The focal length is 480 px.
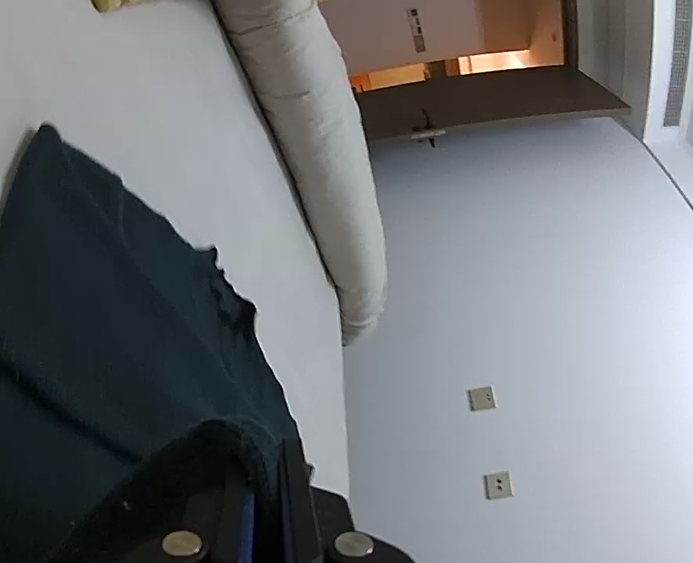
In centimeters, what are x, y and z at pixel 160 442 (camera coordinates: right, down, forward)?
(-12.3, 10.8, 28.8)

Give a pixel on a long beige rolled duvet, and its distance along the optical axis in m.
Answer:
(318,155), 0.839 m

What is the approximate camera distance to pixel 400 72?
3.807 m

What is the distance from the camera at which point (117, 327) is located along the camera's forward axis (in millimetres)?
270

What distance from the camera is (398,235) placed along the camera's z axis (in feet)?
7.026

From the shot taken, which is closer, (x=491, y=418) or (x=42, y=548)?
(x=42, y=548)

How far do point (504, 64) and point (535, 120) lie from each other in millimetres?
1949

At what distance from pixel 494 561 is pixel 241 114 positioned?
1.425 metres

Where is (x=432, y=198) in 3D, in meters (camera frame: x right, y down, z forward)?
(0.419, -0.400, 2.243)

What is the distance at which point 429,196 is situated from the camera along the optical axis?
2.256 m

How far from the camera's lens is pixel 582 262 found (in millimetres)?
1868

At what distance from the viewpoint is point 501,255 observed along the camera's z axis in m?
1.973

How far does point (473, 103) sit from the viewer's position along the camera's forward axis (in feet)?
7.746

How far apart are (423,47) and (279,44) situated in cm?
319.4

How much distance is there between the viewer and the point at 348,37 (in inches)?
127.79

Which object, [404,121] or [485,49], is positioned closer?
[404,121]

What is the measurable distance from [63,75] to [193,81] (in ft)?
0.851

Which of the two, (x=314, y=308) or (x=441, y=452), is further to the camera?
(x=441, y=452)
